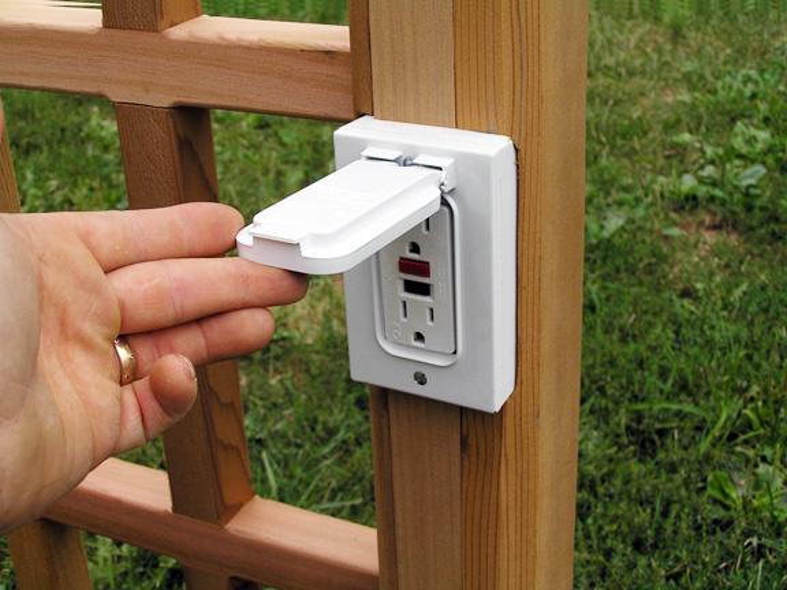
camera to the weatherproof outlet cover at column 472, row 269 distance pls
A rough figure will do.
0.66 meters.
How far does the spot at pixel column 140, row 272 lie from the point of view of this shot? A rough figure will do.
0.69 meters.
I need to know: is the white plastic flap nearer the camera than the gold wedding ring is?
Yes.
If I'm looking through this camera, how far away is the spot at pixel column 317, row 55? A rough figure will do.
0.72 meters.
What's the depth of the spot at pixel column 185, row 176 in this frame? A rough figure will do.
0.80 meters.
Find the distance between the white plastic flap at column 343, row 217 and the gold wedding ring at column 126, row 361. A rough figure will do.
0.15 meters.
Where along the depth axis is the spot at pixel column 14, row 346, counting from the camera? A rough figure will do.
0.64 meters.
